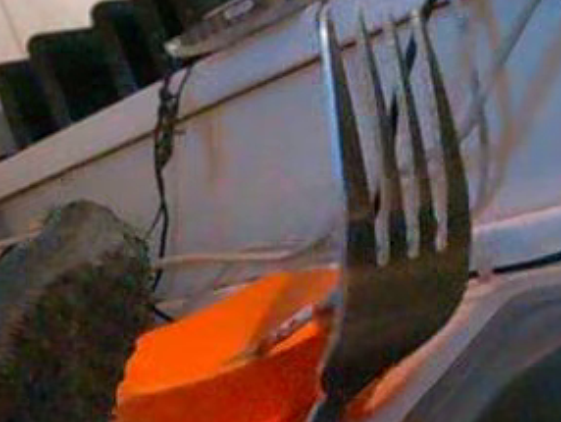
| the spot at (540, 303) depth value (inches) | 18.5 |
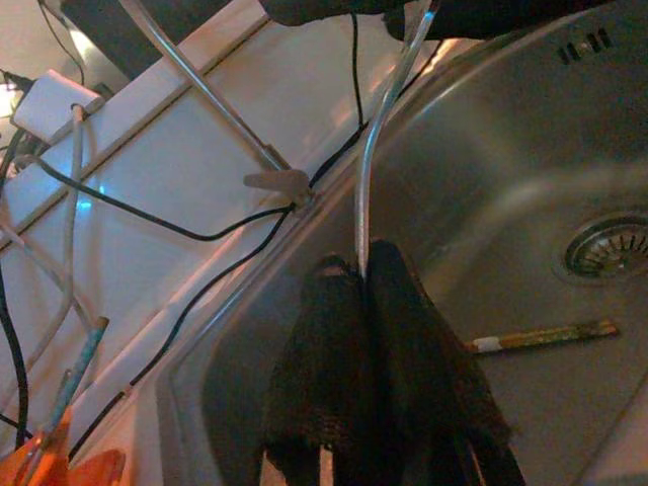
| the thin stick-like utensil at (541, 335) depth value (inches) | 15.1 |
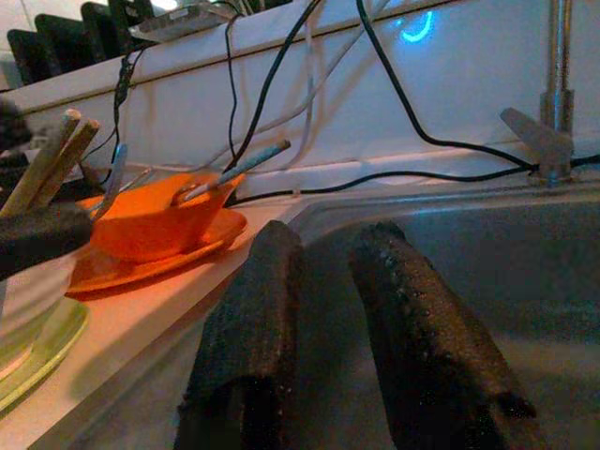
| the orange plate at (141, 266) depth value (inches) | 14.0 |
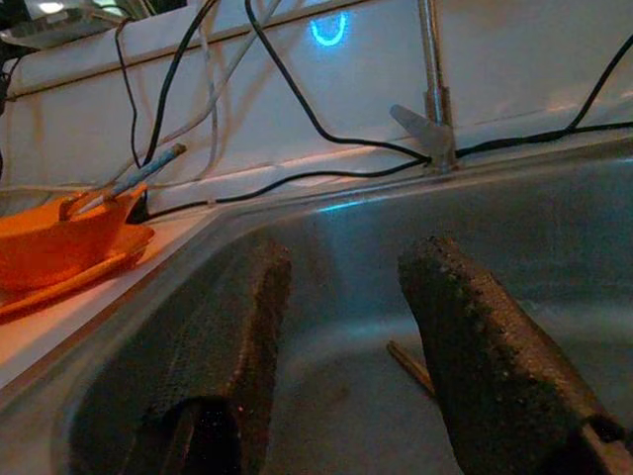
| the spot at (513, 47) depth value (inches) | 17.1 |
